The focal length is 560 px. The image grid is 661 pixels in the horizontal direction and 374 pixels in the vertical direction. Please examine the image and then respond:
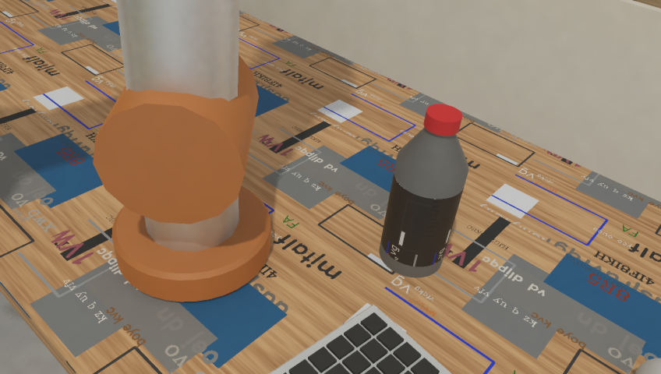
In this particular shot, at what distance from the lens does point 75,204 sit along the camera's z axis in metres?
0.578

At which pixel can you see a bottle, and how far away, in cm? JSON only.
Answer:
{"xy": [425, 195], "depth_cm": 47.6}

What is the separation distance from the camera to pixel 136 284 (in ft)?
1.598

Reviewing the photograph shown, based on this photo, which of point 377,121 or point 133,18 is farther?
point 377,121

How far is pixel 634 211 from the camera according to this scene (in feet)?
2.130

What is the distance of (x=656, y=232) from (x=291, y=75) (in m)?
0.526

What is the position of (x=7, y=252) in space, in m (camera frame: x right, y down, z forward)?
(-0.300, 0.060, 0.518)

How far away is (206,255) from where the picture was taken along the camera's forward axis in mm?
488

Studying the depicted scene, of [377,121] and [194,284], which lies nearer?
[194,284]

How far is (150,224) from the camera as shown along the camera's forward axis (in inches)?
19.17

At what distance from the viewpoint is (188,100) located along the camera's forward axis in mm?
390

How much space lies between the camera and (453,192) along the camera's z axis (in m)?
0.477

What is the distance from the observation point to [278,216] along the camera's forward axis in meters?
0.589

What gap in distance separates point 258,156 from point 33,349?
1.051 meters

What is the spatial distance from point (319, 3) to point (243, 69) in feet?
3.050

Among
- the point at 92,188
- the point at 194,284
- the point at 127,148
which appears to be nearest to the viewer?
the point at 127,148

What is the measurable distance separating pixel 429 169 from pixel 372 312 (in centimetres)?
13.1

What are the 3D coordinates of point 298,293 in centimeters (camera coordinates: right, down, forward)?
(-2.9, 9.7, 50.8)
